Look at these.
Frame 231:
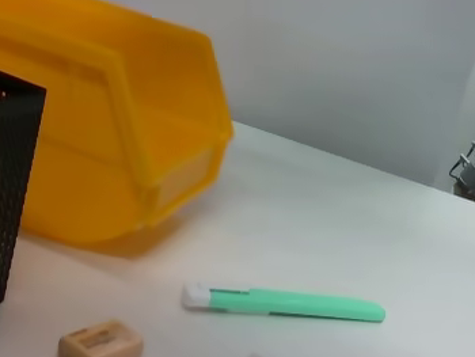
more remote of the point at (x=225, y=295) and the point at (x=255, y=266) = point at (x=255, y=266)
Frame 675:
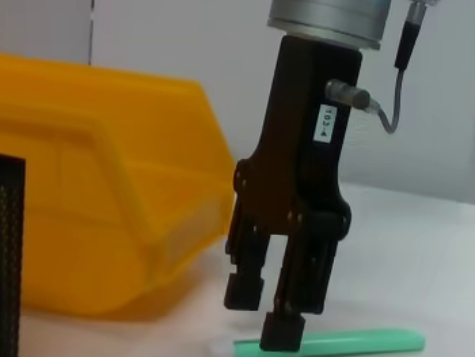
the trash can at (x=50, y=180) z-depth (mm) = 444
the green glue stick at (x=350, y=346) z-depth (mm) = 448
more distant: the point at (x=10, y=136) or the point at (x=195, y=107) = point at (x=195, y=107)
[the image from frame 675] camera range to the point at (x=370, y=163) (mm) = 826
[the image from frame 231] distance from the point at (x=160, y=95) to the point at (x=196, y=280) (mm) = 147
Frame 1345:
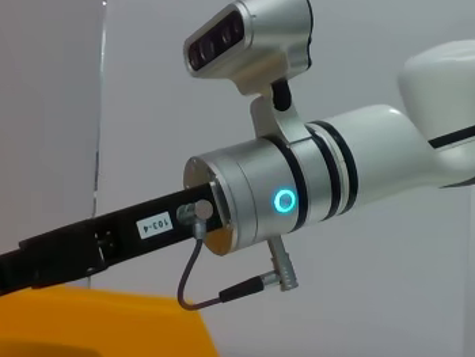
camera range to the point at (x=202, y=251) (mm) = 892
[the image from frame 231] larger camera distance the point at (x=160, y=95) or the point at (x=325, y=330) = point at (x=160, y=95)
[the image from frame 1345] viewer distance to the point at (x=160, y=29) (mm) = 909
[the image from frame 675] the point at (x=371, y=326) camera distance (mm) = 490
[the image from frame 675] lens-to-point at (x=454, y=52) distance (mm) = 784
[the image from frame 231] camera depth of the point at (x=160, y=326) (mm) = 429
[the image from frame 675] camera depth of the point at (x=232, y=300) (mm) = 452
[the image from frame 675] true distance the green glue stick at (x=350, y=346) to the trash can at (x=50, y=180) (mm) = 183
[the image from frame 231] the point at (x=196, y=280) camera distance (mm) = 486
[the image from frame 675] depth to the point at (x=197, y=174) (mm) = 555
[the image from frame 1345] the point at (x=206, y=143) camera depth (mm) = 890
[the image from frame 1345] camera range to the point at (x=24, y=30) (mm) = 811
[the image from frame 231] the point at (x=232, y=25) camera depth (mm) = 845
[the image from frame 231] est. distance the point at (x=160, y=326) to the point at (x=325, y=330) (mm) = 96
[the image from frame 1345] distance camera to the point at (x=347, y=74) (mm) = 854
